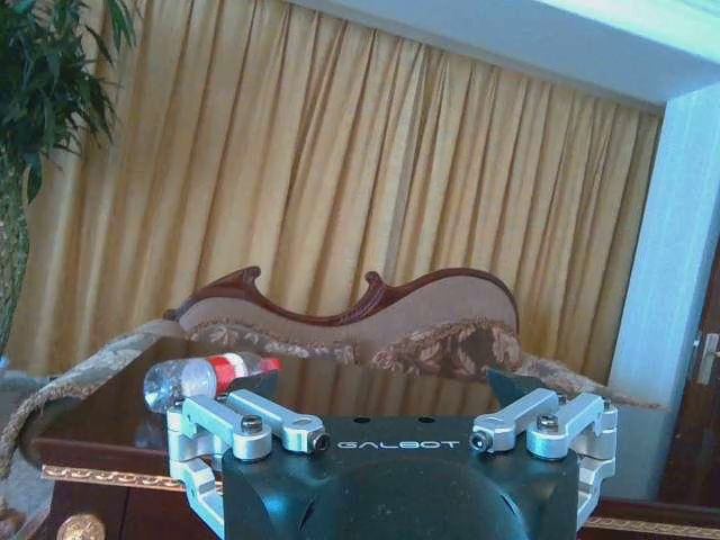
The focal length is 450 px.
the spot at pixel (90, 455)-to-spot at pixel (384, 100) depth gap: 2.2 m
the spot at pixel (467, 234) to the spot at pixel (87, 271) straight line: 2.2 m
the spot at pixel (498, 285) observed depth: 2.2 m
d(the spot at pixel (498, 285), the spot at pixel (90, 455)): 2.1 m
